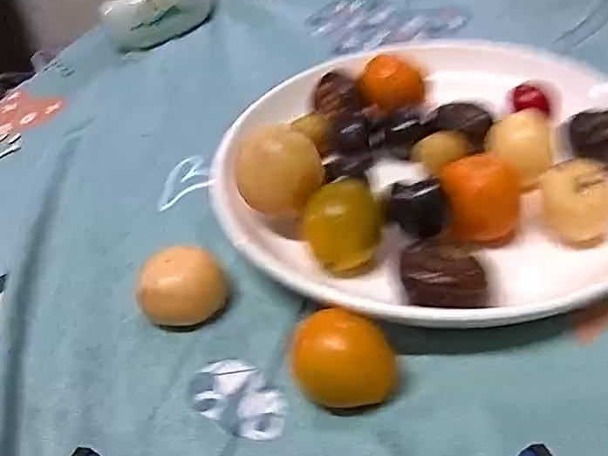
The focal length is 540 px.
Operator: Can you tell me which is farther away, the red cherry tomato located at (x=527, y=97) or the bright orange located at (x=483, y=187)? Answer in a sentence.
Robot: In this photo, of the red cherry tomato located at (x=527, y=97) and the bright orange located at (x=483, y=187), the more distant one is the red cherry tomato.
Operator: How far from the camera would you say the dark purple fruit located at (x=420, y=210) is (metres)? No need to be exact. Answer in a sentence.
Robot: Looking through the camera, the dark purple fruit located at (x=420, y=210) is about 0.22 metres away.
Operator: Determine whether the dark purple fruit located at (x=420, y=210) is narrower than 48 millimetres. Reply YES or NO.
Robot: YES
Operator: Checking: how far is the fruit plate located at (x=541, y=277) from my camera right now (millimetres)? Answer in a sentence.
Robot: Relative to the camera, the fruit plate located at (x=541, y=277) sits at a depth of 231 millimetres.
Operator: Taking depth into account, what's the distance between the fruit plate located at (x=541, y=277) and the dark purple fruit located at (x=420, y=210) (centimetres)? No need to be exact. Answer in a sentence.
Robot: Taking depth into account, the fruit plate located at (x=541, y=277) and the dark purple fruit located at (x=420, y=210) are 7 centimetres apart.
